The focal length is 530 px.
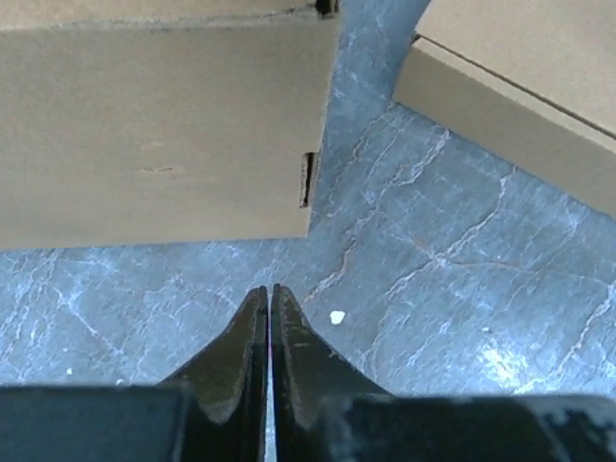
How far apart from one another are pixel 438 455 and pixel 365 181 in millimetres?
237

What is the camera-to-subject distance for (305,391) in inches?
2.99

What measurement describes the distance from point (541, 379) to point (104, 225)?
0.690ft

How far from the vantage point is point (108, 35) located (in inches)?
3.57

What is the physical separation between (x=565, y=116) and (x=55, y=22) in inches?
7.16

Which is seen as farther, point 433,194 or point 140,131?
point 433,194

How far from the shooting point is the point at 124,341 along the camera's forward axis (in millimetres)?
259

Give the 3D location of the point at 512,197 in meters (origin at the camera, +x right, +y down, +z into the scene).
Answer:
(0.099, -0.016, 0.262)

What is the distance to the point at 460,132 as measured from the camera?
10.30 inches

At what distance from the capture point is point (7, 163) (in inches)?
5.69

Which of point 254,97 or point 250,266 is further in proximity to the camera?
point 250,266

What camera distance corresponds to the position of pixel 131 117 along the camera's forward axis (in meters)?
0.122

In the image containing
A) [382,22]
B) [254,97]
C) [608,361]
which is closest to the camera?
[254,97]

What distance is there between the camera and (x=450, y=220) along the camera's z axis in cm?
26.2

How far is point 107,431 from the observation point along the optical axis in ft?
0.104

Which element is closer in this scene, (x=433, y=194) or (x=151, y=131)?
(x=151, y=131)

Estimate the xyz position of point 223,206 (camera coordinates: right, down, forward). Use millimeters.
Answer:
(-33, -9, 201)

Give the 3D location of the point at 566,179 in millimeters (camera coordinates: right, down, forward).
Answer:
(117, -23, 246)

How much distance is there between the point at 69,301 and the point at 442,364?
0.614 feet

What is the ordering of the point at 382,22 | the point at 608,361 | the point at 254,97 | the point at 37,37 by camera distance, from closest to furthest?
the point at 37,37 → the point at 254,97 → the point at 608,361 → the point at 382,22

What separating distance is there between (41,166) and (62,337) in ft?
0.461

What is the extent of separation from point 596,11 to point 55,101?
0.199m

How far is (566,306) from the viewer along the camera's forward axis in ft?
0.839
